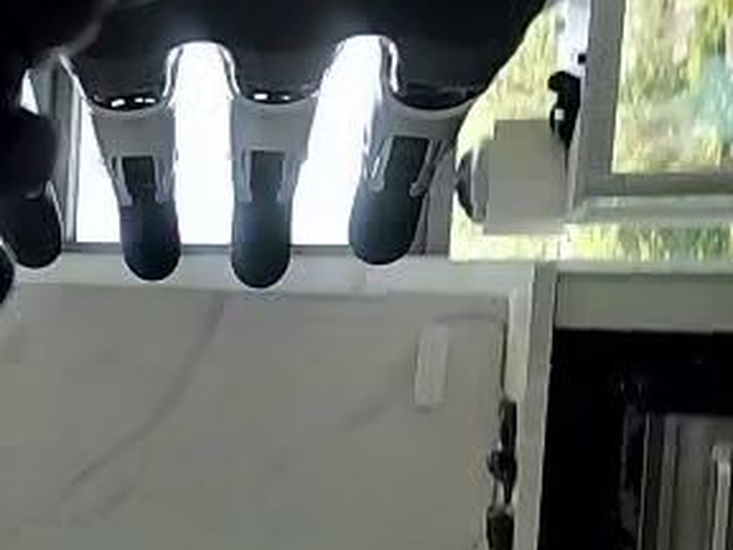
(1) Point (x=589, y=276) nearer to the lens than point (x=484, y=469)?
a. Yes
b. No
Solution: a. Yes
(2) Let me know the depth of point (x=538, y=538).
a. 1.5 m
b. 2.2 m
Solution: a. 1.5 m
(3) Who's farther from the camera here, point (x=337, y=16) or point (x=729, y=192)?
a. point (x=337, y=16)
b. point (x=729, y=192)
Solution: b. point (x=729, y=192)
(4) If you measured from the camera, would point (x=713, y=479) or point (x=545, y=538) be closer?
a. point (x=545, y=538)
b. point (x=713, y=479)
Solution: b. point (x=713, y=479)
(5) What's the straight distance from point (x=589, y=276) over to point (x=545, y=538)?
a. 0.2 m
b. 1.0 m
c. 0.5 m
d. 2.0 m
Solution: c. 0.5 m
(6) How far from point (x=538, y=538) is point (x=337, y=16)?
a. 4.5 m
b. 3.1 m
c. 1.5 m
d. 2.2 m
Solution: c. 1.5 m
